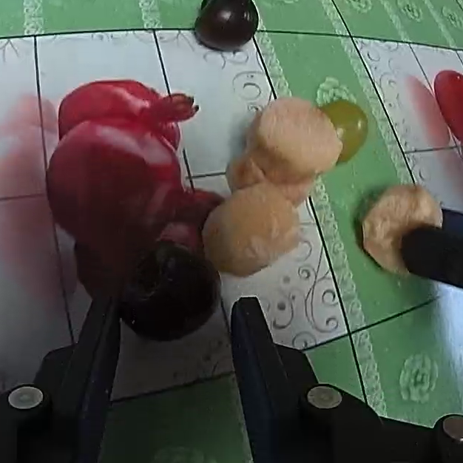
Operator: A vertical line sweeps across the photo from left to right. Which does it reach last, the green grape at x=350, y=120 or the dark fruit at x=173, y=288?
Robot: The green grape
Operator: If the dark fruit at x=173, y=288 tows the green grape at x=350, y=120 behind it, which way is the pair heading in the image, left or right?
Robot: Left
